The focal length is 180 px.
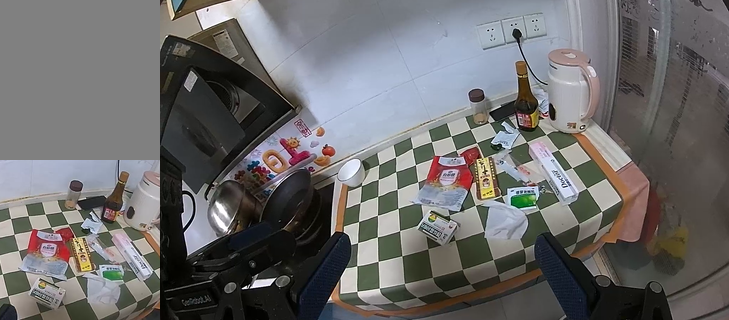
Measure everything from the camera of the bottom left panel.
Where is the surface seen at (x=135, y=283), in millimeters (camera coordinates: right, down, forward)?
(192, 150, 606)

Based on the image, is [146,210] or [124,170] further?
[124,170]

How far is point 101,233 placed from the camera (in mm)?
752

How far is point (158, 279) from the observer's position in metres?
0.636

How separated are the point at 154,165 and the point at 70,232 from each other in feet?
1.822

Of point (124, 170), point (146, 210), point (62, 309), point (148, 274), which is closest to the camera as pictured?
point (62, 309)

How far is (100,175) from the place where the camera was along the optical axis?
33.90 inches

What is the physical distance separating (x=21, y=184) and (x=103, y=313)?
57.8 centimetres

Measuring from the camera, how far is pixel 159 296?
2.062 ft

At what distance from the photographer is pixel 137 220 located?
2.573 ft

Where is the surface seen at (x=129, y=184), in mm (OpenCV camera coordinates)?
(279, -325, 995)

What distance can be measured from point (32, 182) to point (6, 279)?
41.0 centimetres

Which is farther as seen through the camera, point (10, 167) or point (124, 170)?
point (124, 170)

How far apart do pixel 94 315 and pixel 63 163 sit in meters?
0.592

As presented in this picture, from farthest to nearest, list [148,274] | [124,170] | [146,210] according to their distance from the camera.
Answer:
[124,170] > [146,210] > [148,274]

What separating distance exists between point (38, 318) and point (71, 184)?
53.7cm

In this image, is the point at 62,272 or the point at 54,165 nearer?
the point at 62,272

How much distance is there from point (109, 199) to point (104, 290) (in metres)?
0.382

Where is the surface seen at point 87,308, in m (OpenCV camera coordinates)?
(0.020, 0.202, 0.514)

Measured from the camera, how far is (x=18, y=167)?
637mm

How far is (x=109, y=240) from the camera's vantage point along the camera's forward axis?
0.737 meters

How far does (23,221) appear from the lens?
0.712 meters

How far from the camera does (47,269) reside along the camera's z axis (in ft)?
1.897
